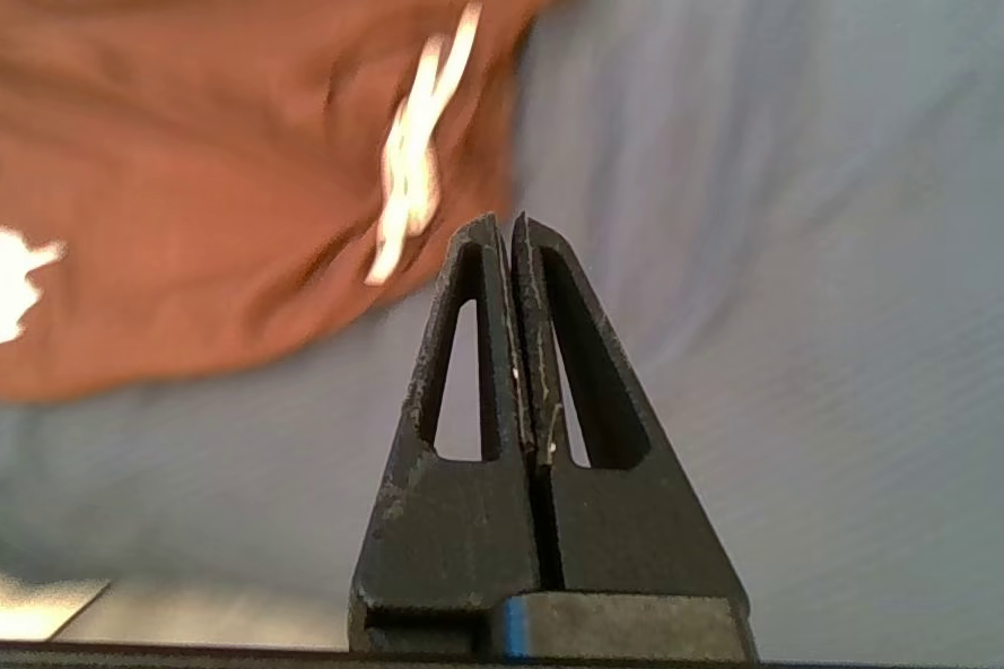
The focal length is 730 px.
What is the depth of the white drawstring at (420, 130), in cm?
43.7
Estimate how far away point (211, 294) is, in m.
0.424
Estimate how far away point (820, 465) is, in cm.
34.3
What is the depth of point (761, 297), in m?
0.372
